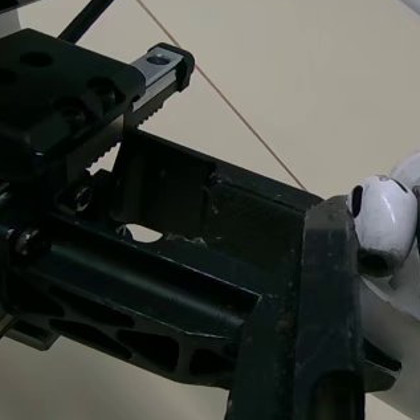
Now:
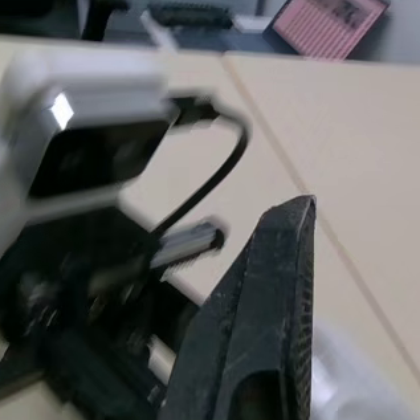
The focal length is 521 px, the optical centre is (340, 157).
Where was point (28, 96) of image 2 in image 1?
moved
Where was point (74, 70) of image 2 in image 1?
out of view
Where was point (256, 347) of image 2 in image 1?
on the gripper
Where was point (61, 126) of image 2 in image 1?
moved
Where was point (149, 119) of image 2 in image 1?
moved
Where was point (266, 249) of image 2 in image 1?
on the gripper
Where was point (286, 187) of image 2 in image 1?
hidden
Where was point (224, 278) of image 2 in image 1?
on the gripper
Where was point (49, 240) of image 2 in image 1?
moved
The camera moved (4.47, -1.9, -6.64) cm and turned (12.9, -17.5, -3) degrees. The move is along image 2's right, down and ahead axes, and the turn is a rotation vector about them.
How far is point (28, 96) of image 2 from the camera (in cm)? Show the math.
Same point in image 1: it moved, so can't triangulate
Estimated depth ≈ 14.4 cm
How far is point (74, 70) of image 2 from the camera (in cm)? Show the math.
Same point in image 1: out of view, so can't triangulate
Estimated depth ≈ 14.8 cm
